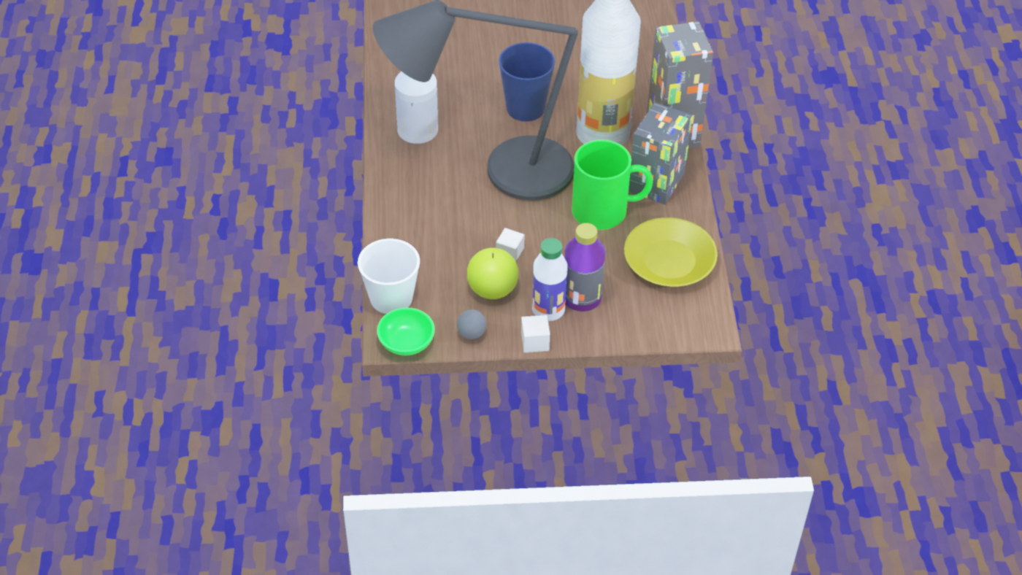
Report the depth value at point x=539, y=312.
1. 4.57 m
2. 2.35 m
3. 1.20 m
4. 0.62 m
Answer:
2
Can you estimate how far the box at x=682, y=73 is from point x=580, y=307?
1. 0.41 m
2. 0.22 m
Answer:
1
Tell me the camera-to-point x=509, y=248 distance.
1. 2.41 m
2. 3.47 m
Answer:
1
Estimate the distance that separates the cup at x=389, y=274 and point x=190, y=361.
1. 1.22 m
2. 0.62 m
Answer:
1
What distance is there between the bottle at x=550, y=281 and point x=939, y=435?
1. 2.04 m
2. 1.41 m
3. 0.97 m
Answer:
2
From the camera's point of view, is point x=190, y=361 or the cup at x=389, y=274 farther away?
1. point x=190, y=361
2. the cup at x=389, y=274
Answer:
1
